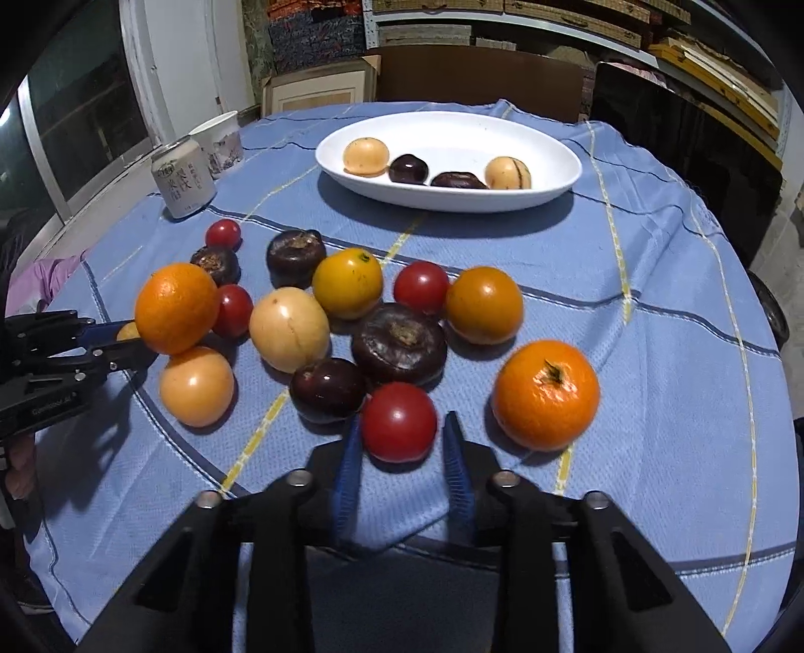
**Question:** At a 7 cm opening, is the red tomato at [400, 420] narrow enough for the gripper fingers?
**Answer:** Yes.

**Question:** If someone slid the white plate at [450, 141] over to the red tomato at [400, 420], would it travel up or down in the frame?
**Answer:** down

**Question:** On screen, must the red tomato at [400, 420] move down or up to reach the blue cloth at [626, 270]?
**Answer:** up

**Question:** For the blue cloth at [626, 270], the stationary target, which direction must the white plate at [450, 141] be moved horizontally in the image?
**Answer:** right

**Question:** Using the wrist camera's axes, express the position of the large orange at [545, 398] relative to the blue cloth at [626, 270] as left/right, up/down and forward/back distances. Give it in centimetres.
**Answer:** 10.2 left / 6.8 down / 6.7 back

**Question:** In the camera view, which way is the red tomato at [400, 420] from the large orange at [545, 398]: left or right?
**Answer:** left

